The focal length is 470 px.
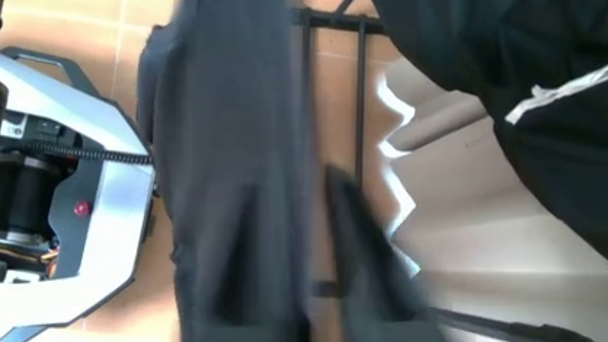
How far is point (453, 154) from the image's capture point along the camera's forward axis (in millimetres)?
1119

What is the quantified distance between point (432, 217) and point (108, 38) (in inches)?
36.75

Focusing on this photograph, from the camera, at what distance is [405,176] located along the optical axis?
135.4cm

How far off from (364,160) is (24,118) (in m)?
0.867

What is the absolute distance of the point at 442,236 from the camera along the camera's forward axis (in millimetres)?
1127

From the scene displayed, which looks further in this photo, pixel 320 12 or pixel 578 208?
pixel 320 12

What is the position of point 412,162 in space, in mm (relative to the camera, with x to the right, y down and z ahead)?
(291, -22, 1315)

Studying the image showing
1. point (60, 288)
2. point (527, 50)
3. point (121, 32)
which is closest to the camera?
point (527, 50)

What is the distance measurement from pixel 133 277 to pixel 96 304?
8.6cm

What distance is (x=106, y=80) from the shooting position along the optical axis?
1.168 meters

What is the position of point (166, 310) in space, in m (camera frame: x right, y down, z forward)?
(-0.347, 0.352, 1.141)

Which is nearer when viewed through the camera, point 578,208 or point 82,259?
point 578,208

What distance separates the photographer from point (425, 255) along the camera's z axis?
3.922 ft

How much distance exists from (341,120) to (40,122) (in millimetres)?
781

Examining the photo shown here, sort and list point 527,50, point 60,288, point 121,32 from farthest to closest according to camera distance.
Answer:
point 121,32
point 60,288
point 527,50

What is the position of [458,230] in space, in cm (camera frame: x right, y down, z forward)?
(33.7, 13.3, 105.9)

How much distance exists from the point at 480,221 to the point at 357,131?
48.8 centimetres

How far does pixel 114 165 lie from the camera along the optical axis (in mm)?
930

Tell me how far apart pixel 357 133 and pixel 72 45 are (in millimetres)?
794

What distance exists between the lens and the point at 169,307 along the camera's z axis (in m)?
1.144

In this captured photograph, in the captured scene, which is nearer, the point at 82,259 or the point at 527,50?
the point at 527,50

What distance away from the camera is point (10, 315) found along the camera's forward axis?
0.825m

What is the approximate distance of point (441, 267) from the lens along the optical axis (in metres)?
1.119
